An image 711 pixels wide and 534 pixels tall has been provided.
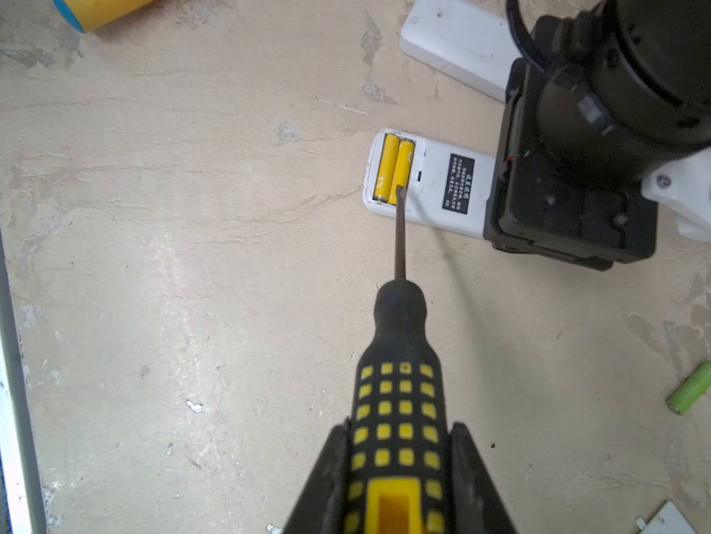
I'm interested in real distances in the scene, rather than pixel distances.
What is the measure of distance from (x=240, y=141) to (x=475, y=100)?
17.1 cm

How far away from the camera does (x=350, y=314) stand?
0.788ft

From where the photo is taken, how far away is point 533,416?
0.762ft

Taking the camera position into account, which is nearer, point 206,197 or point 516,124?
point 516,124

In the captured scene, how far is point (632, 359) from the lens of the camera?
0.238m

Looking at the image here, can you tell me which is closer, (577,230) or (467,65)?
(577,230)

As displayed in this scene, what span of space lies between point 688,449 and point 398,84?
1.008 ft

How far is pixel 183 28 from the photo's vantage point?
0.266 m

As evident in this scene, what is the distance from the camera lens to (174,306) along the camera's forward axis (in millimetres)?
239

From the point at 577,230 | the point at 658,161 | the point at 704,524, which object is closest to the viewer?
the point at 658,161

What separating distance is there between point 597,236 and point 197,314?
221 millimetres

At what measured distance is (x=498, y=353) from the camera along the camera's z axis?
237mm

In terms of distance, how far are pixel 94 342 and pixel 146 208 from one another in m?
0.079

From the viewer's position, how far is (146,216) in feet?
0.810

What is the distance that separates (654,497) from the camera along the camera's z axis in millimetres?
227

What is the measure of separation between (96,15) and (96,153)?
7.9 centimetres

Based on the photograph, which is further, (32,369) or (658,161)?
(32,369)

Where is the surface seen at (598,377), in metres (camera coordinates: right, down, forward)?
(0.164, 0.069, 0.236)

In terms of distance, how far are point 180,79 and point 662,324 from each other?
0.372 meters

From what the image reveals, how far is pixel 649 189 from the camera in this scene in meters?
0.141

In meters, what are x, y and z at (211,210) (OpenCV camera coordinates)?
(-0.091, -0.035, 0.248)

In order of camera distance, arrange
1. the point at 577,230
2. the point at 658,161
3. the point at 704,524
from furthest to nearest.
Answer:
1. the point at 704,524
2. the point at 577,230
3. the point at 658,161

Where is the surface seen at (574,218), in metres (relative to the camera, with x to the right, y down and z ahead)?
(0.092, -0.019, 0.145)
